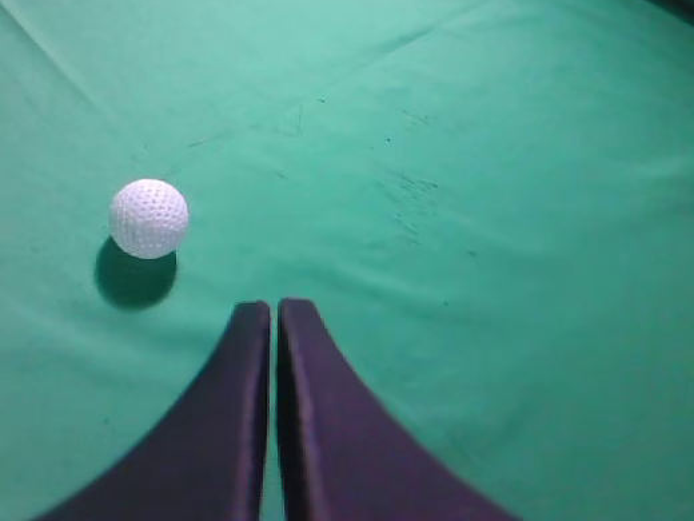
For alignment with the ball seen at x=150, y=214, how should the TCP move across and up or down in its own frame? Move 5.9 cm to the left and 5.5 cm down.
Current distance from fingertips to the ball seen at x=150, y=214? It's 20.1 cm.
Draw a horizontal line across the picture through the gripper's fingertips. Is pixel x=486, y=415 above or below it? In the picture, pixel x=486, y=415 is below the gripper's fingertips.
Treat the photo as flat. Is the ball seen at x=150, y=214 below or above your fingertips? In the photo, the ball seen at x=150, y=214 is above the fingertips.
